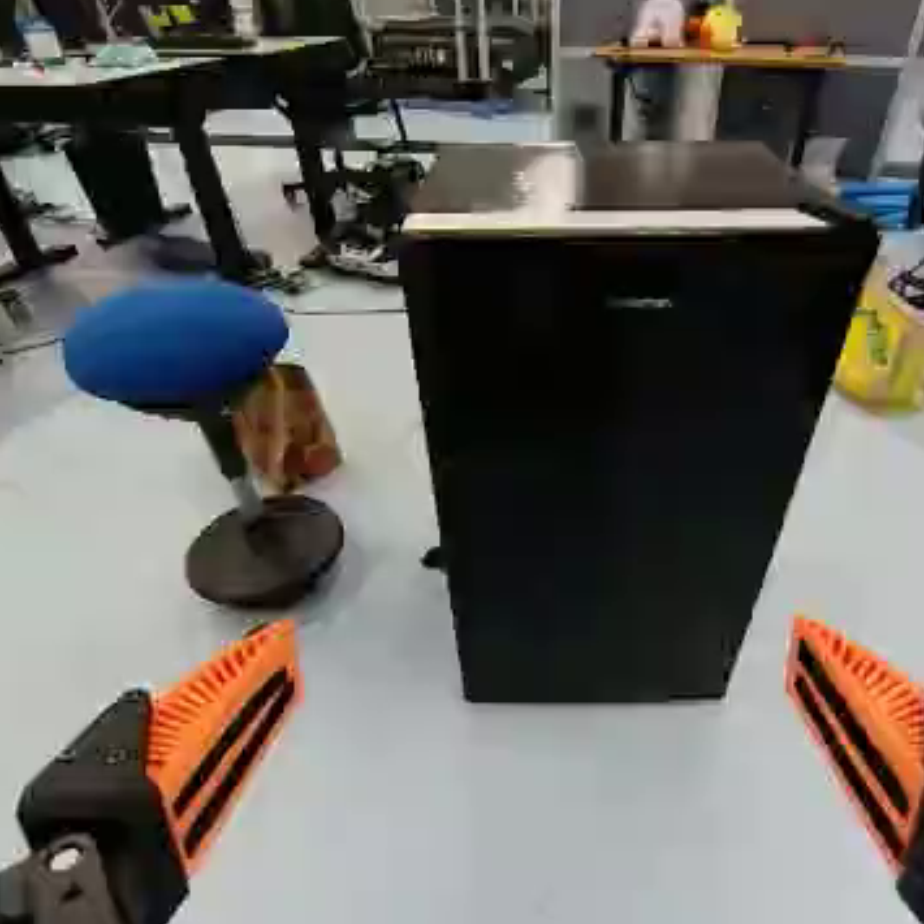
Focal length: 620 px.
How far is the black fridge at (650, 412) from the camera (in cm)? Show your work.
Physical span ≈ 44.9 cm
Edge pixels: (422, 412), (821, 412)
Span in the image = 821 − 422 = 399 px
Depth = focal length × physical span / span in the image = 620 × 44.9 / 399 = 69.8 cm
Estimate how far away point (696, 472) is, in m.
0.754
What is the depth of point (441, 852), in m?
0.887
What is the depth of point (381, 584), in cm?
128.3
